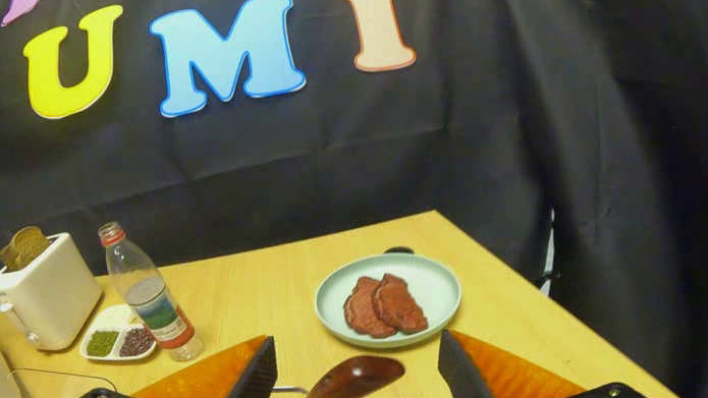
(1) what is distance of the spot at pixel (513, 154) to the camera
Roughly is fine. Tell me briefly.
Solution: Roughly 0.74 m.
(2) How far is the spot at pixel (461, 197) from me, looking through this camera? Roughly is fine. Tell me briefly.
Solution: I'd say 0.80 m.
(3) Roughly how far is the spot at pixel (146, 167) from the spot at pixel (256, 60) in the actual scene? Roughly is fine. Tell me briefly.
Solution: 0.39 m
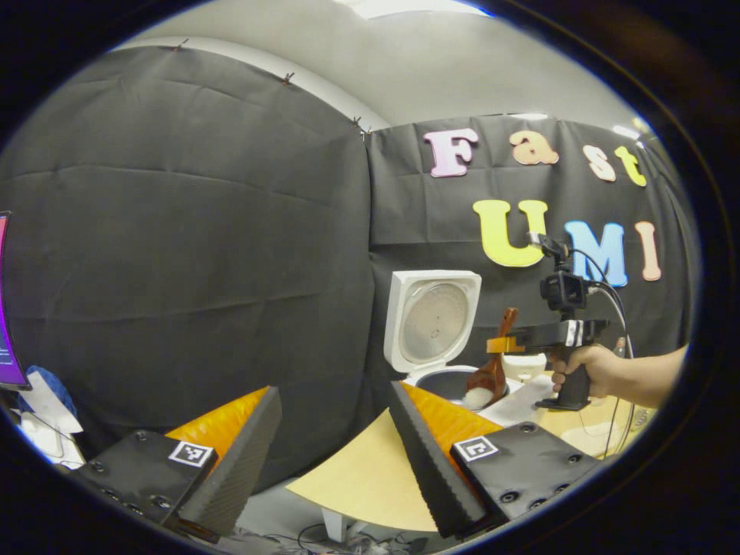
(4) what is distance of the spot at pixel (320, 233) to the camera
Roughly is fine. Tell me briefly.
Solution: Roughly 0.98 m.
(5) How far is the spot at pixel (539, 218) from me, looking through this camera? Roughly is fine. Tell me briefly.
Solution: I'd say 0.89 m.
(6) Roughly how far is the spot at pixel (165, 226) from the spot at pixel (183, 375) in the actual scene? Roughly is fine. Tell me briefly.
Solution: 0.46 m
